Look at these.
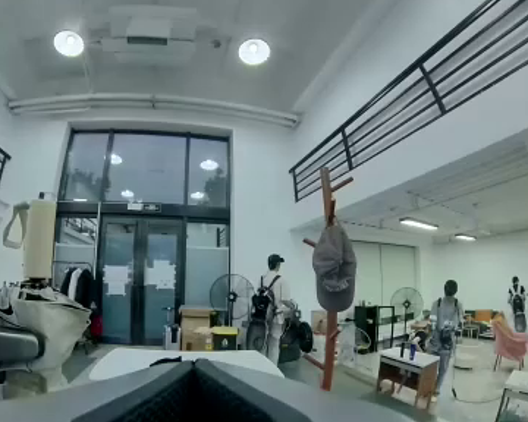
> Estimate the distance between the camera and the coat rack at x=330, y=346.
Approximately 2.1 feet
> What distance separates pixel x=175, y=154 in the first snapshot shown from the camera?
Approximately 14.1 feet
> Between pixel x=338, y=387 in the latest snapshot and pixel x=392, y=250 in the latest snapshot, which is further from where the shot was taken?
Pixel x=392, y=250 in the latest snapshot
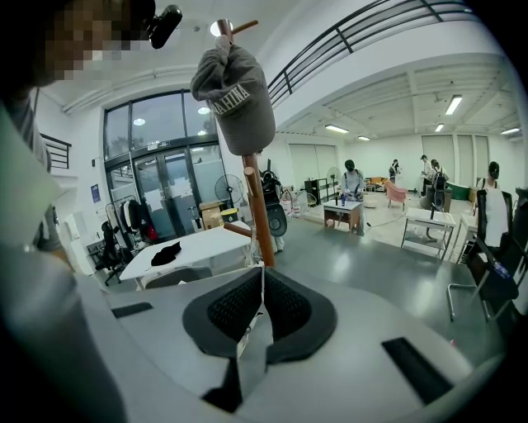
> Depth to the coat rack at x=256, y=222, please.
Approximately 0.9 feet
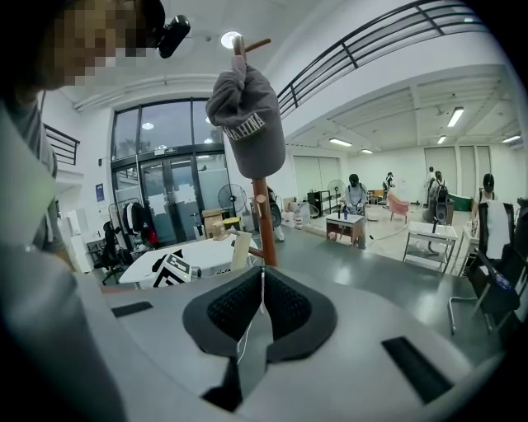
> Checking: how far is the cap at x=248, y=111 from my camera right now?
Approximately 0.5 feet
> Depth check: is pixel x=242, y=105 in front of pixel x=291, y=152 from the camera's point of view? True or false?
True
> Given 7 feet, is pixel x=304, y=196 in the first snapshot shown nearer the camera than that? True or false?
False
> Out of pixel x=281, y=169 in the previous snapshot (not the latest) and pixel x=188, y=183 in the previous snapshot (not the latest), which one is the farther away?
Pixel x=281, y=169 in the previous snapshot (not the latest)
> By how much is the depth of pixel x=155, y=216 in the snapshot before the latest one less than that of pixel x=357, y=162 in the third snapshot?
6.5 feet
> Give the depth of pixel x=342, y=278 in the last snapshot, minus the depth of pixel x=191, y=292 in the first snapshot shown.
-7.6 feet
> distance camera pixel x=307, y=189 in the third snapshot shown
Approximately 15.0 feet
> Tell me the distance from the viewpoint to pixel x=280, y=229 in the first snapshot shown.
Approximately 14.2 feet
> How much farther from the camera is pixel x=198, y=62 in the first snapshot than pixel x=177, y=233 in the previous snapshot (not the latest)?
1.8 feet
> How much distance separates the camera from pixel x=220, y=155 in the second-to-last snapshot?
Approximately 10.9 feet
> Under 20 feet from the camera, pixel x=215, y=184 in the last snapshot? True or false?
True
